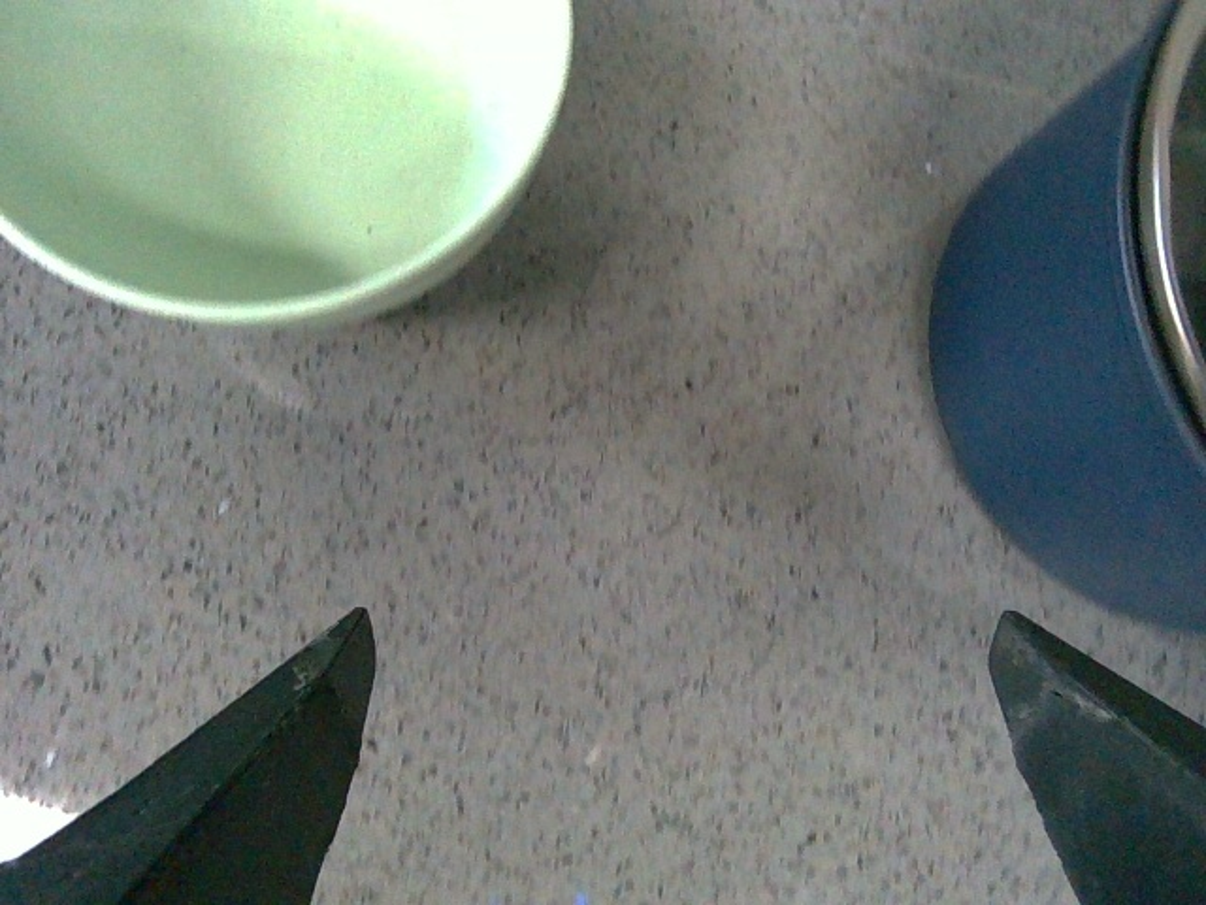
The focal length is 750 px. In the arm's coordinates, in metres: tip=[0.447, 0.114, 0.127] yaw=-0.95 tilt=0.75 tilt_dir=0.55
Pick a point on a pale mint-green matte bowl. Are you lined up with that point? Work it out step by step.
Pale mint-green matte bowl: pixel (219, 161)
Spot straight below the gripper: (603, 629)
Error right in the image ≈ -0.112 m
Error up in the image ≈ 0.127 m
Image right, in the arm's axes = (cos(yaw), sin(yaw)) = (cos(-0.95), sin(-0.95)) = (0.582, -0.813)
Image up, in the arm's axes = (-sin(yaw), cos(yaw)) = (0.813, 0.582)
Move = error right * image right + error up * image up = -0.112 * (0.582, -0.813) + 0.127 * (0.813, 0.582) = (0.038, 0.165) m
Goal = tip + move = (0.447, 0.114) + (0.038, 0.165) = (0.485, 0.279) m
Length of the move = sqrt(0.038^2 + 0.165^2) = 0.169 m
Lined up (within 0.02 m)? 0.169 >= 0.02, so no
